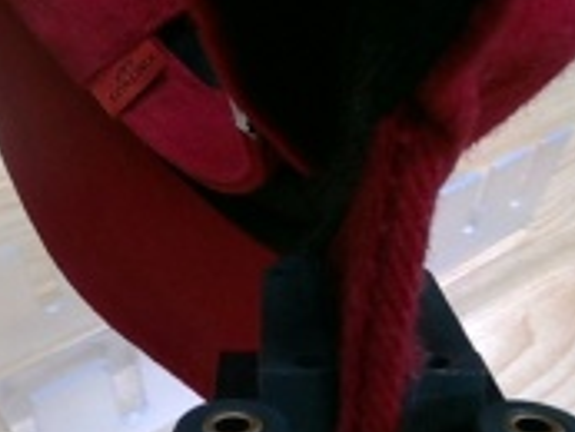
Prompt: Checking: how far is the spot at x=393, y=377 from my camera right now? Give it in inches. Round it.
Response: 3 inches.

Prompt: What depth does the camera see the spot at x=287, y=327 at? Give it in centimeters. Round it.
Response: Roughly 9 centimeters.

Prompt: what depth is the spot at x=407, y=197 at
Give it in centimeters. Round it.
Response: Looks like 7 centimeters.

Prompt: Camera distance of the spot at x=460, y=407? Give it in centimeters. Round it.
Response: Maybe 8 centimeters.

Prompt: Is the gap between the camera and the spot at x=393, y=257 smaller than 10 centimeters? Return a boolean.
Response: true

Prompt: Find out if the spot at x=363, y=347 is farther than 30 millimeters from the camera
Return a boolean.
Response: true

